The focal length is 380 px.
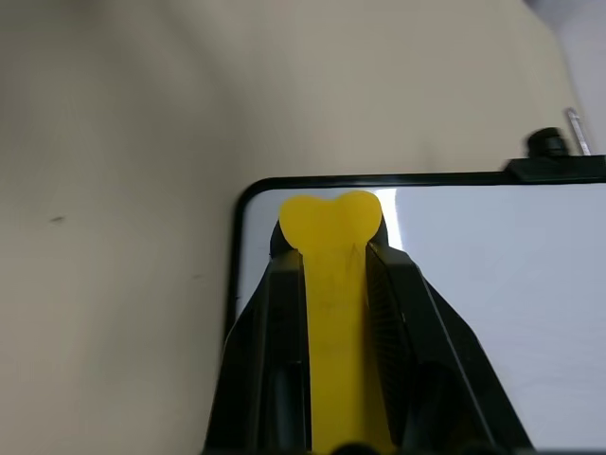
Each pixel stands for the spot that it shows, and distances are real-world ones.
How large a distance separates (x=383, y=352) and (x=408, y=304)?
0.053ft

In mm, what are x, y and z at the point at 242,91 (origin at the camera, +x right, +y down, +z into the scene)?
(-23, -57, 157)

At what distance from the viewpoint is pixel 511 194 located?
0.12m

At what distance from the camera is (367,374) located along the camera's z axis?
88mm

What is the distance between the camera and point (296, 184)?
0.402ft

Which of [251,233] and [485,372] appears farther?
[251,233]

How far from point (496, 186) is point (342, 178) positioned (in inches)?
1.96

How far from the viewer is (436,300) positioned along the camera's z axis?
0.242 ft

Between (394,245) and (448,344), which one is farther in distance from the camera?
(394,245)

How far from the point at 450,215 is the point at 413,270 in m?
0.05

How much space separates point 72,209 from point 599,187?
0.16m

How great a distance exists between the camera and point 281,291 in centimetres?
7.7

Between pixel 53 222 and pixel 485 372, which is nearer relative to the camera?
pixel 485 372

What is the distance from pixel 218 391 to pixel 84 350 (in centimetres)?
5.9

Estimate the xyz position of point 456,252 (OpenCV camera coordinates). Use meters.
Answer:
(0.049, 0.008, 0.114)

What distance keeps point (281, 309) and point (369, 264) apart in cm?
3.1

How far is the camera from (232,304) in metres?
0.11

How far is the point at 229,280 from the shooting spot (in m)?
0.12

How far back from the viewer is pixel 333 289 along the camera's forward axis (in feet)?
0.31

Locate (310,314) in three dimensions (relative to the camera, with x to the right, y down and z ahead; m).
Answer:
(0.003, 0.021, 0.091)

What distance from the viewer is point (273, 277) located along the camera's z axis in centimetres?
8.2
